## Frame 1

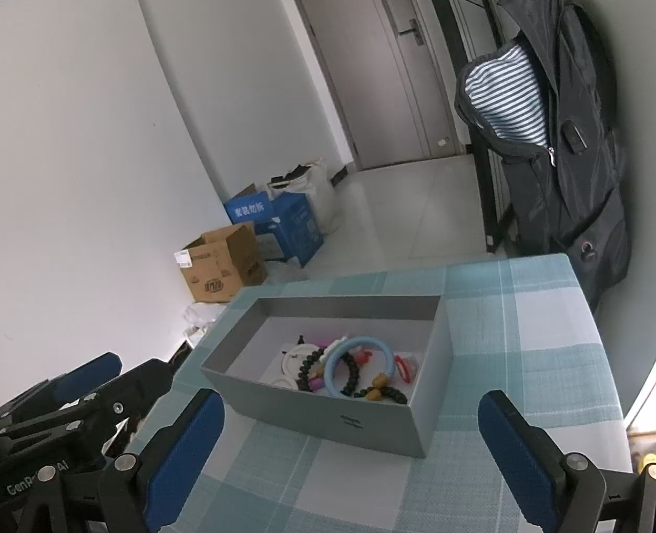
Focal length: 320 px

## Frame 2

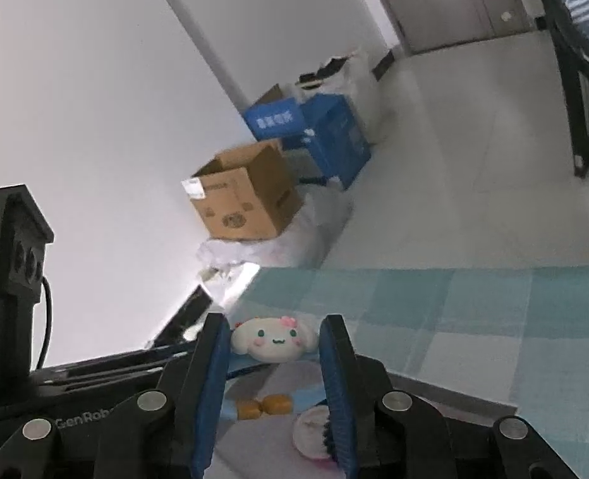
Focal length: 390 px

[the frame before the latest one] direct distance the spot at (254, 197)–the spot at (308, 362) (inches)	44.8
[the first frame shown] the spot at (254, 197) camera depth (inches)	51.1
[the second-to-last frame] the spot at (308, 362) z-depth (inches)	10.3
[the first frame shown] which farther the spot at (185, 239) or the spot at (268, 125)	spot at (268, 125)
